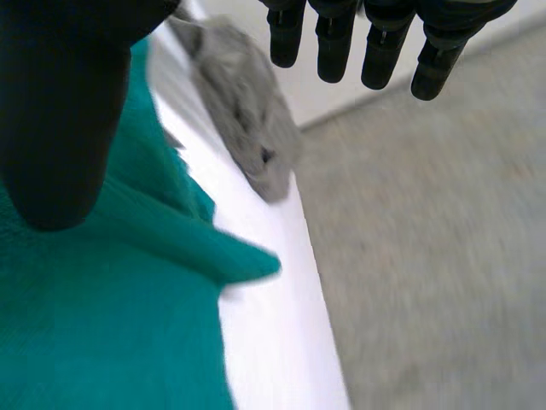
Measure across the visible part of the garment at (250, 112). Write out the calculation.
Real size ≈ 28.6 cm
Edges: (206, 21), (288, 188)
Size in the image = √((288 - 206)² + (188 - 21)²) = 186 px
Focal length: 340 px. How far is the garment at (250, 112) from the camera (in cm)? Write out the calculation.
Distance = focal length × real size / size in the image = 340 × 28.6 / 186 = 52.3 cm
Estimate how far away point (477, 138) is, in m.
0.66
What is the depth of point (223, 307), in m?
0.29
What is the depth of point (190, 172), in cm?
33.3
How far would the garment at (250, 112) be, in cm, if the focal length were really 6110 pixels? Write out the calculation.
Distance = focal length × real size / size in the image = 6110 × 28.6 / 186 = 939.5 cm
